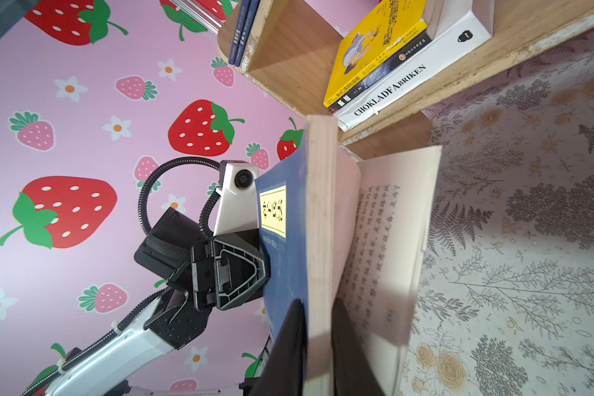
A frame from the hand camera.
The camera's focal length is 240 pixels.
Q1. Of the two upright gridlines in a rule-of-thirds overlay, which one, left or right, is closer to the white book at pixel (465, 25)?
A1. right

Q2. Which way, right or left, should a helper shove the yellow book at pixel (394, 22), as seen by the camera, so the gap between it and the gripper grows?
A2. right

